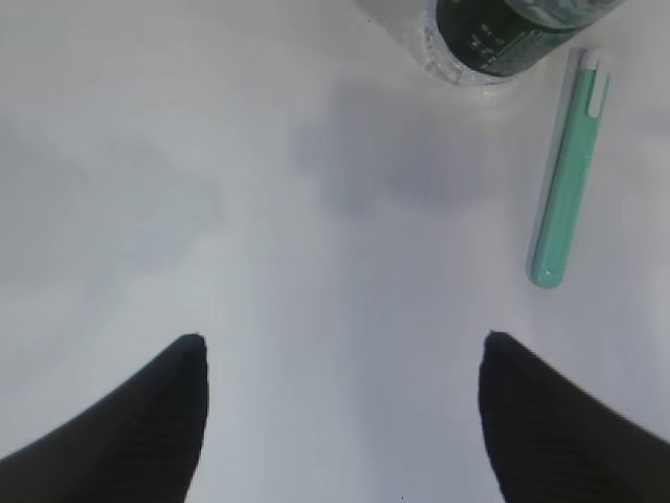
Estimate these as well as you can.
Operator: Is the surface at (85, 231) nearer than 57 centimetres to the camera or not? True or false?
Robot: true
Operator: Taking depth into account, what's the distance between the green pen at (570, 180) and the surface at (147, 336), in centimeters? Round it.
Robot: about 23 centimetres
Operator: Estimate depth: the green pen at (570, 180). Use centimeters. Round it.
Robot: about 27 centimetres
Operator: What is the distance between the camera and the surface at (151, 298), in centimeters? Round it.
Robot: about 25 centimetres
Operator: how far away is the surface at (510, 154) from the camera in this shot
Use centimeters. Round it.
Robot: about 28 centimetres
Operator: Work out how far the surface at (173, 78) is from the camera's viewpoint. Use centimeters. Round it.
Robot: about 26 centimetres
